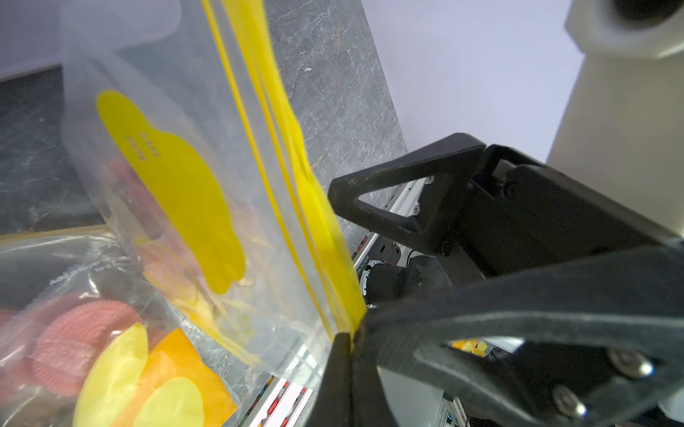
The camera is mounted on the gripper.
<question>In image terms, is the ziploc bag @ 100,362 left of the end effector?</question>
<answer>yes</answer>
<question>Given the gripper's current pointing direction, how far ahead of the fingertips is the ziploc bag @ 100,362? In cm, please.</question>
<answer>2.0 centimetres</answer>
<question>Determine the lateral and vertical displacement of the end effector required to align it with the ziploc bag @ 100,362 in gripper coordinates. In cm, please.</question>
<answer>left 13.4 centimetres / down 4.1 centimetres</answer>
